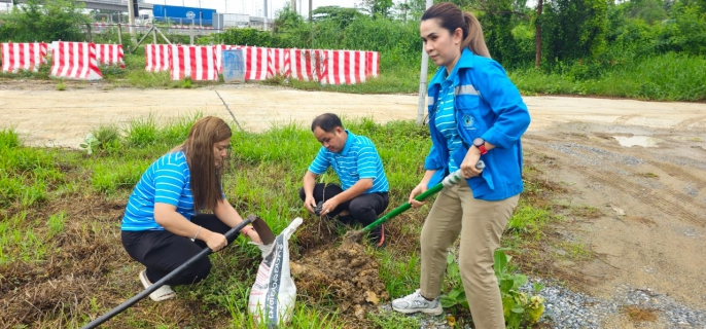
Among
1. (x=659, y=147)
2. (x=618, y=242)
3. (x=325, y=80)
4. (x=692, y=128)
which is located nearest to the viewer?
(x=618, y=242)

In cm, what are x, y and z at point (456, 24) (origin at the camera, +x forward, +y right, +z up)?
(223, 45, 61)

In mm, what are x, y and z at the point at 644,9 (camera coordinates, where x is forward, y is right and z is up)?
(33156, 18752, 9955)

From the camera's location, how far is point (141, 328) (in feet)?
8.86

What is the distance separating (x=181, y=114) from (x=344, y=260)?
5502 millimetres

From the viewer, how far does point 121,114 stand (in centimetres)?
780

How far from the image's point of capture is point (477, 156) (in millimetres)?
2107

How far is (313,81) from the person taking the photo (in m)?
13.2

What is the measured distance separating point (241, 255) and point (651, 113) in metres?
9.70

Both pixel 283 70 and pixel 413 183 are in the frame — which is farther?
pixel 283 70

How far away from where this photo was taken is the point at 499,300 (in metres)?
2.30

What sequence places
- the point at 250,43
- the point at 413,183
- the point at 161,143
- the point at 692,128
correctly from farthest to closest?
the point at 250,43
the point at 692,128
the point at 161,143
the point at 413,183

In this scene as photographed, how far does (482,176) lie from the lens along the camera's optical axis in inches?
85.5

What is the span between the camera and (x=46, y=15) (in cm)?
1678

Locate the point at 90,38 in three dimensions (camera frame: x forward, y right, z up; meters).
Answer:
(17.39, -8.86, 4.25)

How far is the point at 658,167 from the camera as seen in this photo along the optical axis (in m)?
6.08

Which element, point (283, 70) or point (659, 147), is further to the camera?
point (283, 70)

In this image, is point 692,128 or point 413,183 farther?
point 692,128

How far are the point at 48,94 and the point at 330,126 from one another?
878cm

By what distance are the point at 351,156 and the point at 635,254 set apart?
222 cm

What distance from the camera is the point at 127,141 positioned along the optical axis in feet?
19.2

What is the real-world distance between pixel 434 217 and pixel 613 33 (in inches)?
657

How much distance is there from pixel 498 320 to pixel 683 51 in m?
16.9
